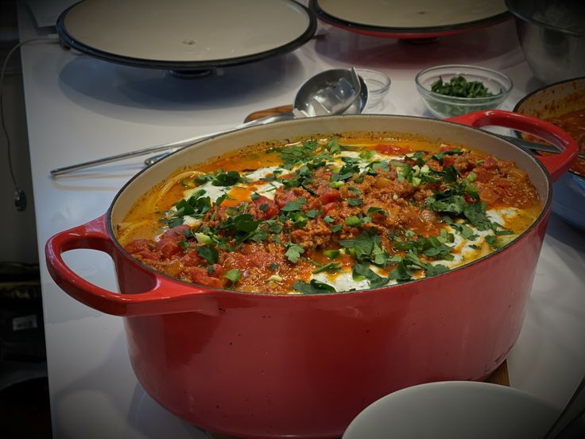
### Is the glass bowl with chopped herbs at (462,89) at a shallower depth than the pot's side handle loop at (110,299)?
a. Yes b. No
b. No

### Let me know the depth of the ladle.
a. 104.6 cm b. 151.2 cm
a. 104.6 cm

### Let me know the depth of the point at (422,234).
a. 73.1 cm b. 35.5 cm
a. 73.1 cm

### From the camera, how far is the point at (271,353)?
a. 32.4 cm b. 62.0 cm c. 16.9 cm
b. 62.0 cm

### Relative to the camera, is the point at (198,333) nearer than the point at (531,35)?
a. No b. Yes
b. Yes

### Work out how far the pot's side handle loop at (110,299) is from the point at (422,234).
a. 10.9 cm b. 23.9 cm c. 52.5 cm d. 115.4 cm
b. 23.9 cm

